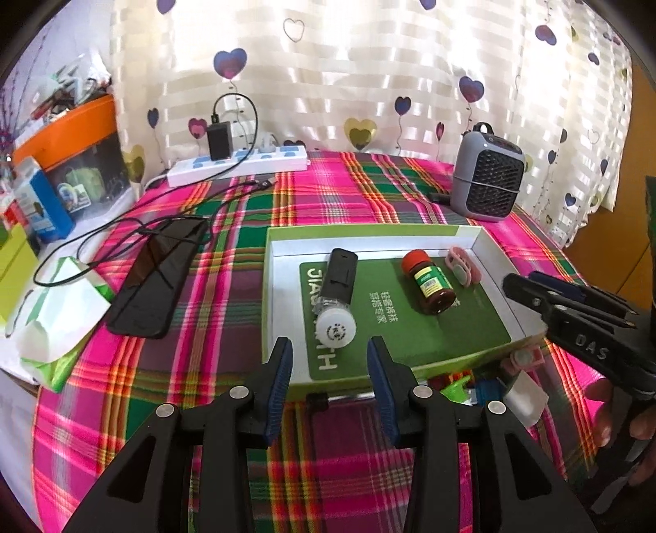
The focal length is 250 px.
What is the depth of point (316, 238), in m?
0.236
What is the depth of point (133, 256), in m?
0.233
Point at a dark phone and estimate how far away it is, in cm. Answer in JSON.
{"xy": [142, 310], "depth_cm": 18.1}
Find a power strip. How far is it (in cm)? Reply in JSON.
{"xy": [288, 158], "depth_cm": 38.5}
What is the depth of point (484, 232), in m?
0.248
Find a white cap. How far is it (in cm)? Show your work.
Location: (335, 322)
Opposite edges: (335, 306), (335, 348)
Size in pixels = 348 − 306 = 42 px
Actual size ≈ 2.9 cm
Distance = focal length × actual size ÷ size in pixels = 250 × 2.9 ÷ 42 = 17.3 cm
